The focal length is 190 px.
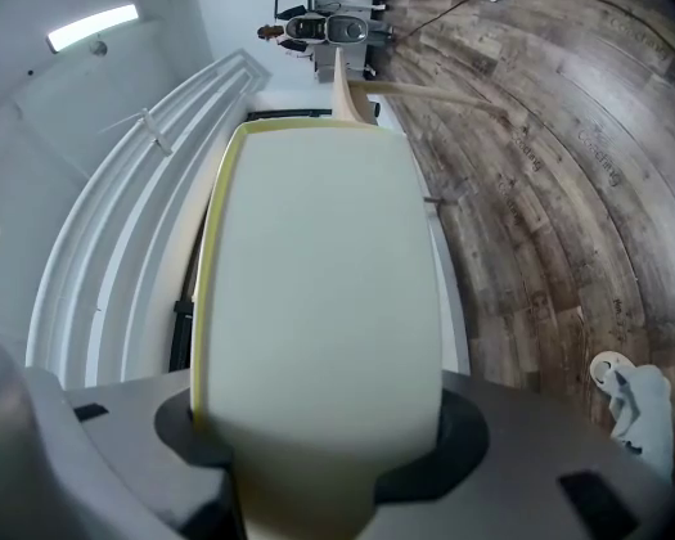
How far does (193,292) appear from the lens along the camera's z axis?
118.5 cm

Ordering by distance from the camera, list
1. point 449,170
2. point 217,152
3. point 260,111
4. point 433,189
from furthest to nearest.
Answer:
1. point 260,111
2. point 217,152
3. point 433,189
4. point 449,170

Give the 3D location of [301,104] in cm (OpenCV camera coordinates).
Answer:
(-41.2, -212.7, 200.0)

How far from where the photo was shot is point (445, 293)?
1.051m

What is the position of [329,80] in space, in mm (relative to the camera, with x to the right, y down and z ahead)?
(-33, -2646, 2050)

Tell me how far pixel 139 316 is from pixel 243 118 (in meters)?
2.398

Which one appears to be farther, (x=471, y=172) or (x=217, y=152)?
(x=217, y=152)

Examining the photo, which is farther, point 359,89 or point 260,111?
point 260,111

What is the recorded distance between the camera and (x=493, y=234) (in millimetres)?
771

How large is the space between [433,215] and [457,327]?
0.704 metres

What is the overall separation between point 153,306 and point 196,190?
91.4 cm

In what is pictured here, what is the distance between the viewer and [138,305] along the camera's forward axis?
81.1cm

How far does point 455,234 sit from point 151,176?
6.567 feet

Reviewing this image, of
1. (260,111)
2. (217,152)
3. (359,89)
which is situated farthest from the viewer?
(260,111)

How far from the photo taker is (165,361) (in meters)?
0.918

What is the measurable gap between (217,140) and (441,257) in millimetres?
2067

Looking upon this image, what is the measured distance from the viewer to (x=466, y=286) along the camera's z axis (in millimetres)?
958

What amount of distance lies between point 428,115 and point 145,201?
6.943ft

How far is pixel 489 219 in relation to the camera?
788 millimetres

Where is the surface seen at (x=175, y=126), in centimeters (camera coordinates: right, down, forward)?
(-128.3, -116.7, 102.4)

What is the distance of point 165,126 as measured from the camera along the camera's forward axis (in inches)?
36.41

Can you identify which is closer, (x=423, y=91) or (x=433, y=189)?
(x=423, y=91)

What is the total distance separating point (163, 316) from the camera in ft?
3.085
